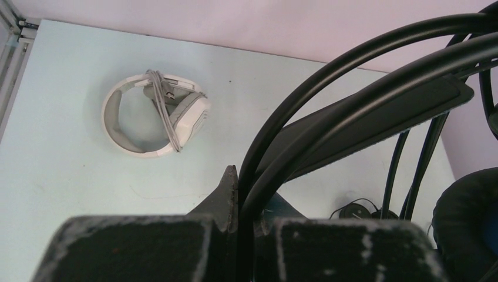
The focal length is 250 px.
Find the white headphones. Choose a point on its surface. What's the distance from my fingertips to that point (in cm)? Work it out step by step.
Where the fingertips would meet: pixel (246, 171), depth ≈ 14.9 cm
White headphones: pixel (177, 96), depth ≈ 49.0 cm
Forward = object depth − fingertip depth = 49.0 − 14.9 = 34.1 cm
Right of the fingertips ≈ -14.1 cm
Down from the fingertips ≈ -10.5 cm
Total distance = √(forward² + right² + down²) = √(34.1² + (-14.1)² + (-10.5)²) = 38.4 cm
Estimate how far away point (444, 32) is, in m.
0.088
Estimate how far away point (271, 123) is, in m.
0.101
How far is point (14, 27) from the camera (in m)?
0.566
